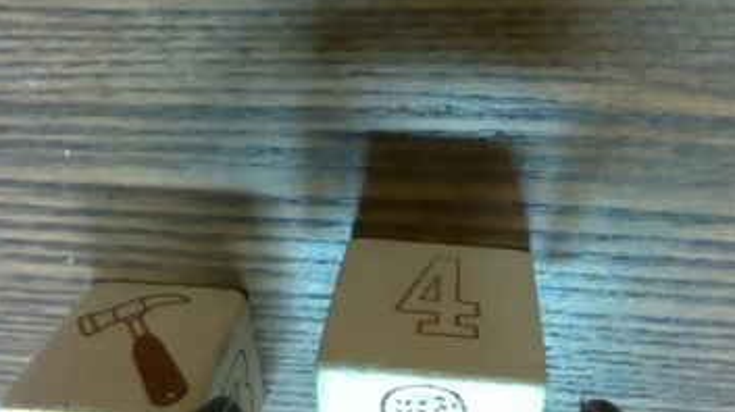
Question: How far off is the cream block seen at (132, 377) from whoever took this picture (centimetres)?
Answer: 10.5

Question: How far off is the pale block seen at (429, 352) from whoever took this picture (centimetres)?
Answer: 9.0

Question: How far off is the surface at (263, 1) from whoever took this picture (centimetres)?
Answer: 9.4

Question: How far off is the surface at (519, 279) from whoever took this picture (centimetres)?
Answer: 10.4

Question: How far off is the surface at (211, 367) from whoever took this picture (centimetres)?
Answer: 10.7

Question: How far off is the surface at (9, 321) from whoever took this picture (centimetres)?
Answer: 13.4

